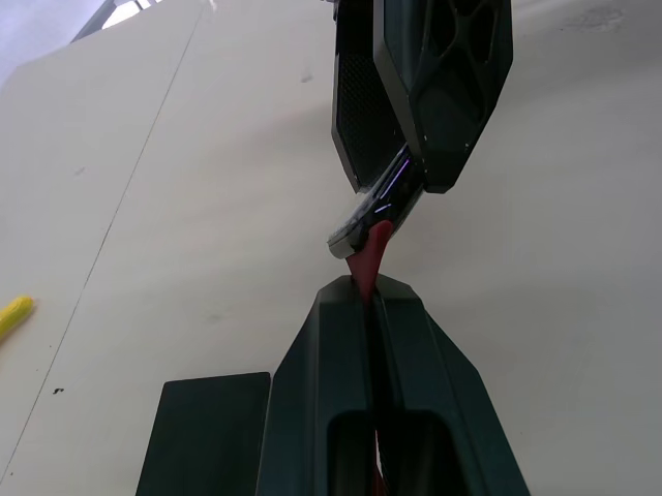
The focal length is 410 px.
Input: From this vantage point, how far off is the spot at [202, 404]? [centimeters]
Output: 16.7
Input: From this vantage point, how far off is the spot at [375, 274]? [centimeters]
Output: 8.6
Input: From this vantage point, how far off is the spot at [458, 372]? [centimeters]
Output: 6.6
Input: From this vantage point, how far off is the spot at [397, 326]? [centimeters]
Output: 7.1
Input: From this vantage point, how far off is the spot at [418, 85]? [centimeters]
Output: 7.7
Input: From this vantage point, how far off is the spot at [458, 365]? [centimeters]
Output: 6.7
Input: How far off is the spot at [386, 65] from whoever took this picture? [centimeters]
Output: 7.9
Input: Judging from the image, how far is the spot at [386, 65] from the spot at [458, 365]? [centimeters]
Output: 5.7
